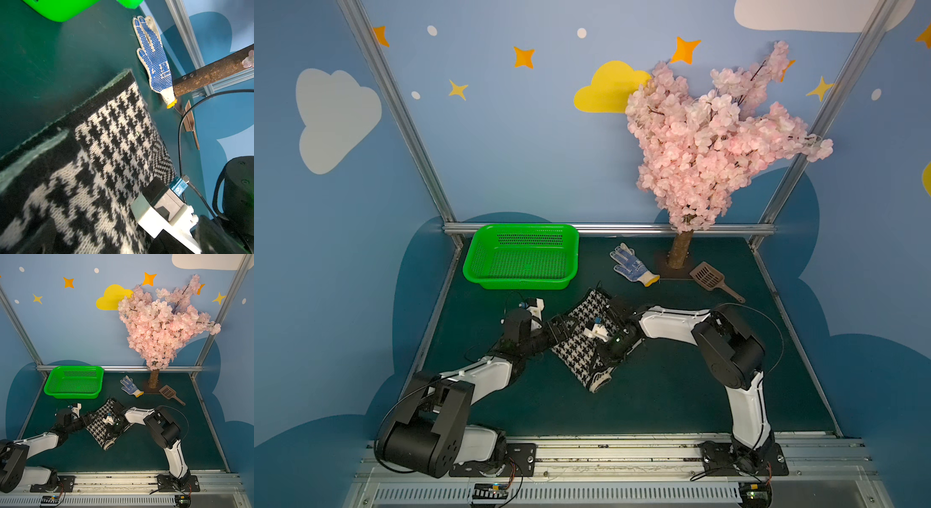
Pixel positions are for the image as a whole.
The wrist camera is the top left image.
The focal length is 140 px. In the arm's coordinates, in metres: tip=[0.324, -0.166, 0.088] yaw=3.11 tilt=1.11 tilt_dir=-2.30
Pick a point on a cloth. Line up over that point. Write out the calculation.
Cloth: at (112, 136)
Spot straight below the gripper: (66, 205)
Offset right in the picture ≈ 0.043 m
Offset up in the picture ≈ 0.071 m
Picture right, in the arm's axes = (cos(yaw), sin(yaw)) = (cos(3.11), sin(3.11)) = (-1.000, 0.032)
Picture up, in the arm's axes = (-sin(yaw), cos(yaw)) = (-0.032, -1.000)
Move = offset right * picture right + offset up * picture up = 0.043 * (-1.000, 0.032) + 0.071 * (-0.032, -1.000) = (-0.045, -0.070) m
Goal = tip + move = (0.324, -0.166) + (-0.045, -0.070) = (0.279, -0.236) m
Length of the move = sqrt((-0.045)^2 + (-0.070)^2) = 0.083 m
Lined up already (within 0.02 m)? 0.083 >= 0.02, so no
